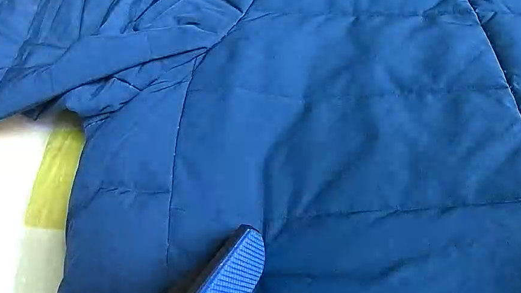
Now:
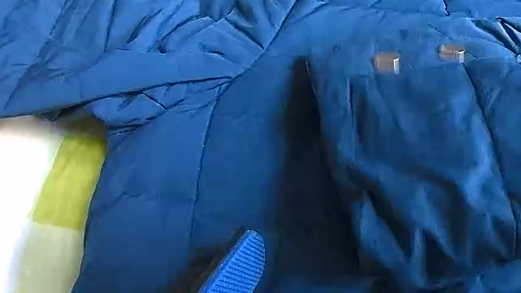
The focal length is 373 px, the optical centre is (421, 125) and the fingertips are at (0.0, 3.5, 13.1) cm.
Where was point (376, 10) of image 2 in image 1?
out of view
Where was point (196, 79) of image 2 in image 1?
[169, 54]
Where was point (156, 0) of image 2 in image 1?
out of view
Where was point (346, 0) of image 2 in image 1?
out of view
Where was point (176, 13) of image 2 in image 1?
out of view
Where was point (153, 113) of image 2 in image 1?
[126, 97]
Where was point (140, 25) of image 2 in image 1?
[110, 6]
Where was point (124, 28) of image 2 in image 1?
[96, 13]
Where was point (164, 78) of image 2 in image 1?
[136, 58]
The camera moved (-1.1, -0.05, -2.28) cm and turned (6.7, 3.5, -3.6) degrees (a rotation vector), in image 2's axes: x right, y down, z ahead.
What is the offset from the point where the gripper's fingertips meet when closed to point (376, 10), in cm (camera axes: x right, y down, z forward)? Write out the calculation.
In image 1: out of view, so can't triangulate
Depth by eye ≈ 23.7 cm
Right of the camera ≈ -3.0 cm
Down from the camera ≈ -7.6 cm
From the fingertips = (right, down, depth) - fingertips = (-3.0, -7.6, 23.7) - (0.0, 3.5, 13.1) = (-3.0, -11.1, 10.6) cm
Is that point where the fingertips would close? no
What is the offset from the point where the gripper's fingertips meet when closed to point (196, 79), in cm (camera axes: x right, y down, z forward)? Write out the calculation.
In image 1: (169, 54)
Lens distortion: too large to triangulate
Depth by eye ≈ 15.8 cm
Right of the camera ≈ -11.0 cm
Down from the camera ≈ -2.3 cm
From the fingertips = (right, down, depth) - fingertips = (-11.0, -2.3, 15.8) - (0.0, 3.5, 13.1) = (-11.0, -5.8, 2.7) cm
Is that point where the fingertips would close? no
